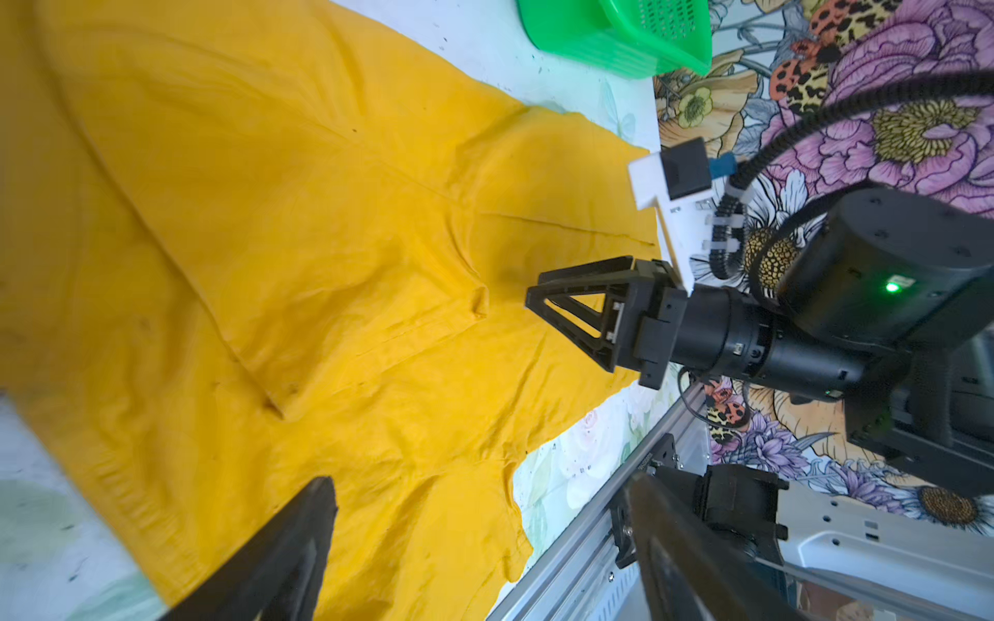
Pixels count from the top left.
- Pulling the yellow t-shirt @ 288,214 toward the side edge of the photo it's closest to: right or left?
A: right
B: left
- B: left
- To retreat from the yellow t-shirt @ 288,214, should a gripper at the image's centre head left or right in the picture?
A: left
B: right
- B: right
